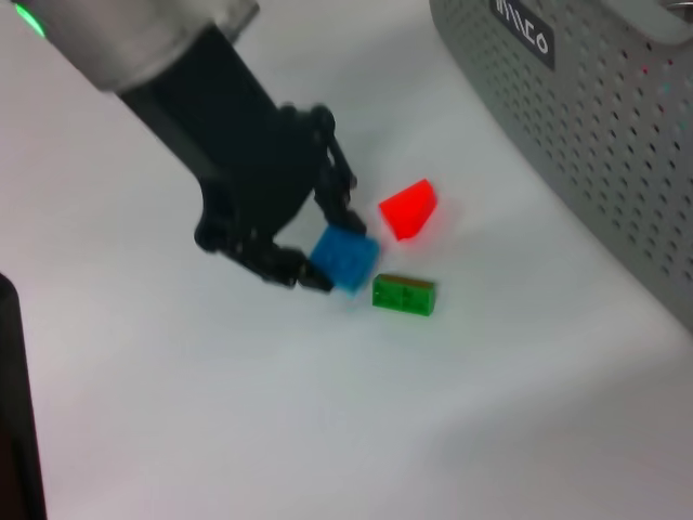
camera depth of the blue block located at (347, 259): 35 centimetres
the blue block located at (347, 259) width (real): 3 centimetres
